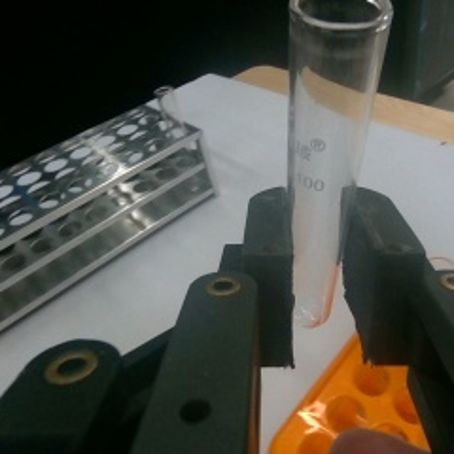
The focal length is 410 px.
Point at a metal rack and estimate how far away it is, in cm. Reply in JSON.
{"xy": [2, 244], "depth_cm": 28.4}
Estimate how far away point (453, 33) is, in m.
1.735
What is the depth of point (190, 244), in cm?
36.2
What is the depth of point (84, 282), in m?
0.344
